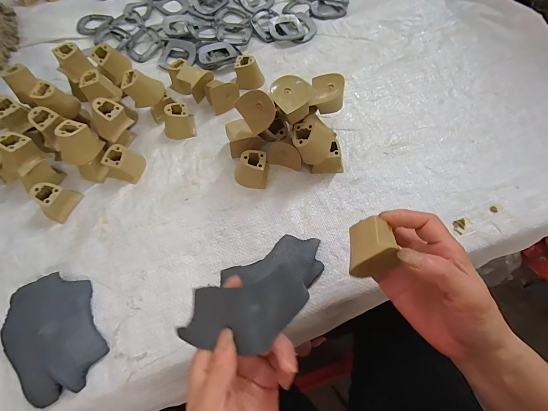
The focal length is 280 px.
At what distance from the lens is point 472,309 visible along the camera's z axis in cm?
19.2

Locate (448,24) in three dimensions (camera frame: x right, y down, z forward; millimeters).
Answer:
(307, -319, 499)

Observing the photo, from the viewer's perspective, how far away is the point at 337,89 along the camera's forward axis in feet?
1.19

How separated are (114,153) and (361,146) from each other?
0.33m

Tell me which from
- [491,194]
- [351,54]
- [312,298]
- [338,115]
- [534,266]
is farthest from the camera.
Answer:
[534,266]

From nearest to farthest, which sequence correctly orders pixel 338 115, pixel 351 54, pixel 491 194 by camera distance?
pixel 491 194
pixel 338 115
pixel 351 54

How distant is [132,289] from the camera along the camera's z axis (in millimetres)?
324

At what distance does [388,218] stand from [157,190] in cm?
29.3

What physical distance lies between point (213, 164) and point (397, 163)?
253 mm

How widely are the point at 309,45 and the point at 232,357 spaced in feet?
1.64

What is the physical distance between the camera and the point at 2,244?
35.1cm

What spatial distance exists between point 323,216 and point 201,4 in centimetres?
49.0

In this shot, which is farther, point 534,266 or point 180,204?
point 534,266

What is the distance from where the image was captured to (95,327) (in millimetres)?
304

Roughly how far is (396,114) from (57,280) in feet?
1.61

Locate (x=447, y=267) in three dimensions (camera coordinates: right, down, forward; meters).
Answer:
(0.122, 0.044, 0.200)

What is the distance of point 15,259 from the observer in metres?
0.34

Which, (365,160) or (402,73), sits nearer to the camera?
(365,160)

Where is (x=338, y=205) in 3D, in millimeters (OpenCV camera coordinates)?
(83, 0, 364)

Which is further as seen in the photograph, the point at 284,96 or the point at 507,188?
the point at 507,188

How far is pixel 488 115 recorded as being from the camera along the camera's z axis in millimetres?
419

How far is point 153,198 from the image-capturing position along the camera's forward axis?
0.38 m

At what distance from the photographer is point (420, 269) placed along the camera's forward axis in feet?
0.66
